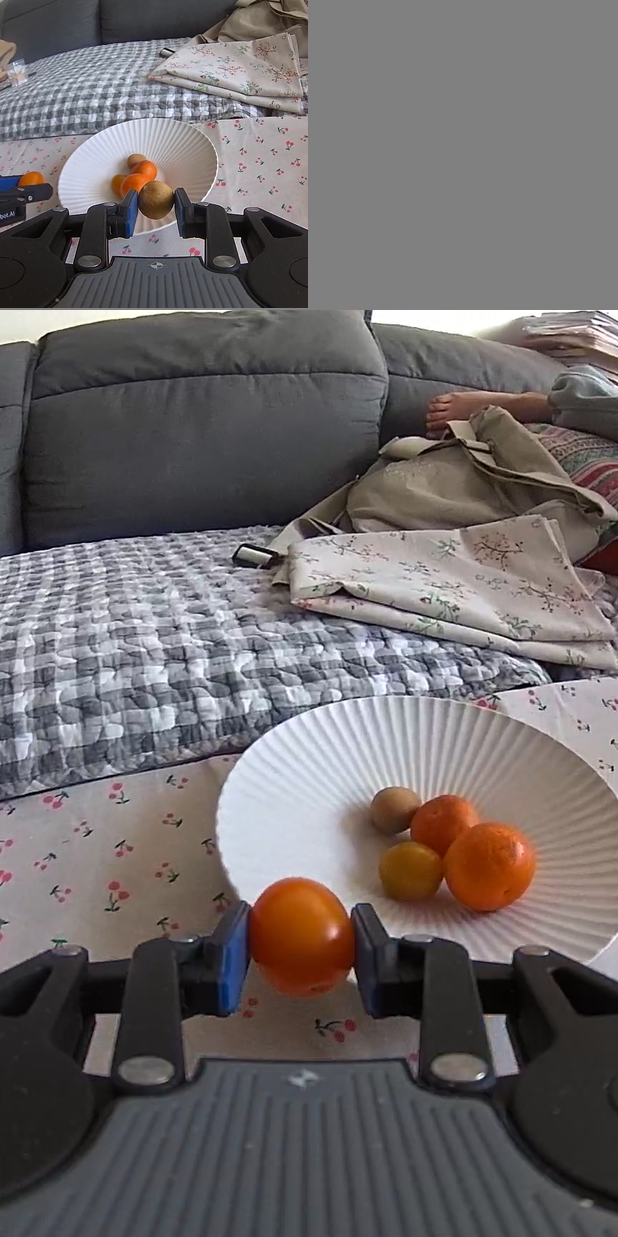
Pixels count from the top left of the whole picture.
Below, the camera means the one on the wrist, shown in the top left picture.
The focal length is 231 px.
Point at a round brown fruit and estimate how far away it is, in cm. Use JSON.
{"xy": [156, 199], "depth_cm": 12.9}
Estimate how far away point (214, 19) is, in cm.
71.0
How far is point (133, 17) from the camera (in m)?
0.782
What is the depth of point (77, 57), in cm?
77.7
